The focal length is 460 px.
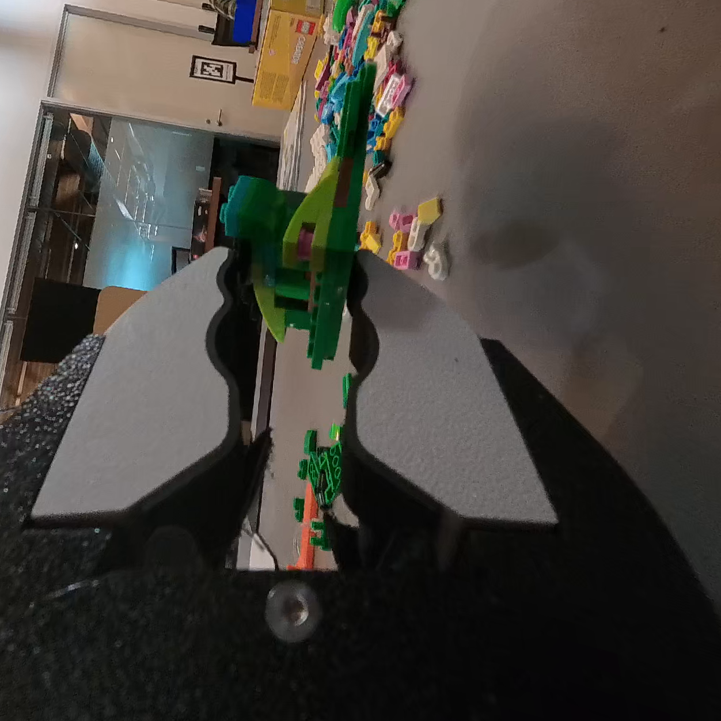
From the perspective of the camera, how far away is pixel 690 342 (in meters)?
0.095

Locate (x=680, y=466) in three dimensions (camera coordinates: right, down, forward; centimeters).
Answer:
(5.5, 1.7, 9.7)

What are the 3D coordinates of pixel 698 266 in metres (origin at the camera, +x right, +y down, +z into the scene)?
(0.060, -0.018, 0.093)

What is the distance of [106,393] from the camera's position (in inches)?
2.99

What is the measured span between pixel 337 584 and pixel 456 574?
0.075 feet

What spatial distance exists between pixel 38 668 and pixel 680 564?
0.074 metres

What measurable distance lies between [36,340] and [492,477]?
1.778 m

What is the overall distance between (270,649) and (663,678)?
4.1cm

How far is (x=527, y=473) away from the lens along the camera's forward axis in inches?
3.01

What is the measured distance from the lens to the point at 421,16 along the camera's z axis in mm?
213

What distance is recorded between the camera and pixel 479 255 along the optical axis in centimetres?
15.9

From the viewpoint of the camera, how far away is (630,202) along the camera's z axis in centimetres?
10.6

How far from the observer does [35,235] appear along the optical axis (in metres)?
3.393

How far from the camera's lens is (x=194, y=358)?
0.279ft

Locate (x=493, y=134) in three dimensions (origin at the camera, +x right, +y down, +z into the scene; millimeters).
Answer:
(43, -77, 154)

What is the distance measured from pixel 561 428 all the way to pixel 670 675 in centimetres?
3.2

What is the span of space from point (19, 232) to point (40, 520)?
4.376 meters

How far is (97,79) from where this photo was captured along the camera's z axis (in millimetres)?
3486
